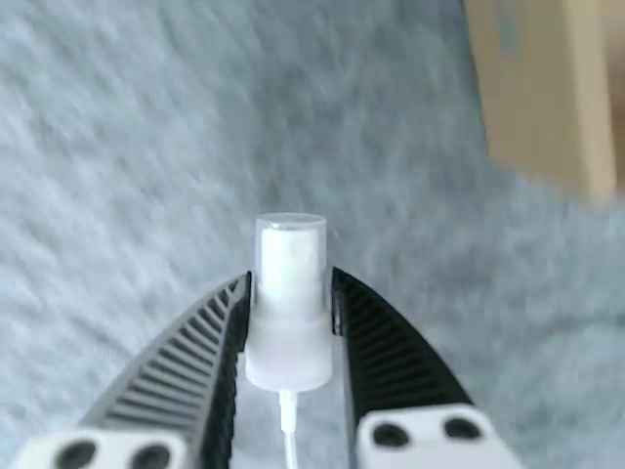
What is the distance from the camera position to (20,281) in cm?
15.0

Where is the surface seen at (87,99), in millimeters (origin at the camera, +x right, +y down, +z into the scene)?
(-65, -41, 129)

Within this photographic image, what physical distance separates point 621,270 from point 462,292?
0.053 m

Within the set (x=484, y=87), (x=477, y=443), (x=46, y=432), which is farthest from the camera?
(x=46, y=432)

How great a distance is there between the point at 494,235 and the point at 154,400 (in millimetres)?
110

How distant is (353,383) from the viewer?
0.300 ft

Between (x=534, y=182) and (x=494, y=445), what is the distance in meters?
0.090

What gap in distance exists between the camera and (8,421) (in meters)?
0.175

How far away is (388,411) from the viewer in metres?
0.082

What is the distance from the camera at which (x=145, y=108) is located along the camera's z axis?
0.129 metres

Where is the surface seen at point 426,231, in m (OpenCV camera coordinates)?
(0.037, -0.003, 0.141)

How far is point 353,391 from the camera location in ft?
0.293

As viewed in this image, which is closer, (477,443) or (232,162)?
(477,443)

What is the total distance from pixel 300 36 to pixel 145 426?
0.339ft

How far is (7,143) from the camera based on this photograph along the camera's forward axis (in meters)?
0.134

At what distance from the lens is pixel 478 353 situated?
0.521 ft

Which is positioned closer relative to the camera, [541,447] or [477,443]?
[477,443]

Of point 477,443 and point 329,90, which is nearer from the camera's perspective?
point 477,443

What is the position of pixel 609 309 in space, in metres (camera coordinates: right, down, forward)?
(0.103, 0.024, 0.152)

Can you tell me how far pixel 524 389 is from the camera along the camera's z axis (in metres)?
0.165

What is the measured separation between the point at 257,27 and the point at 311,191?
1.90 inches

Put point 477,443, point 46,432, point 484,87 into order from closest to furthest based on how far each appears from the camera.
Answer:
point 477,443, point 484,87, point 46,432

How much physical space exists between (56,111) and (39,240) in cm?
4.2
